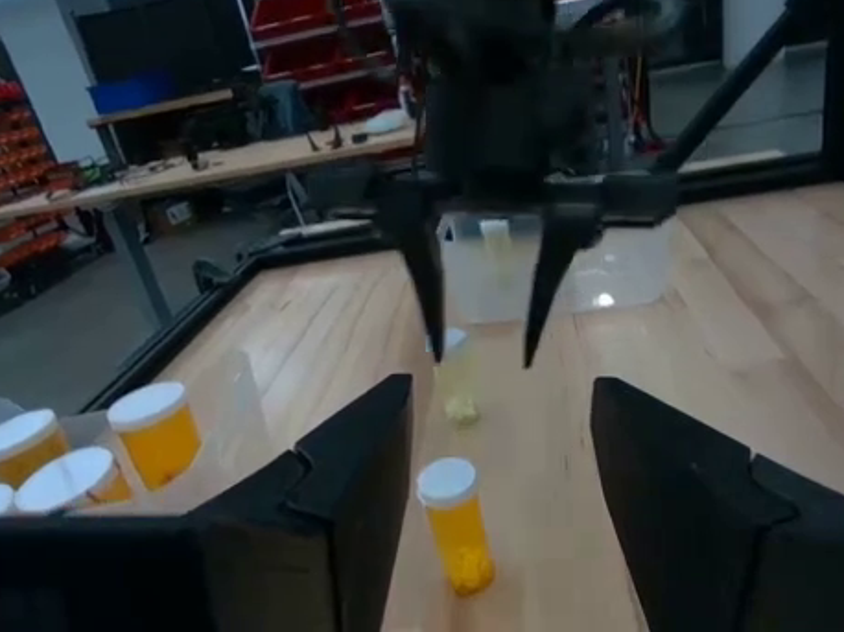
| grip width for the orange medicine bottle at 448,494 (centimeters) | 2.3 |
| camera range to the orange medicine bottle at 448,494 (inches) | 10.0 |
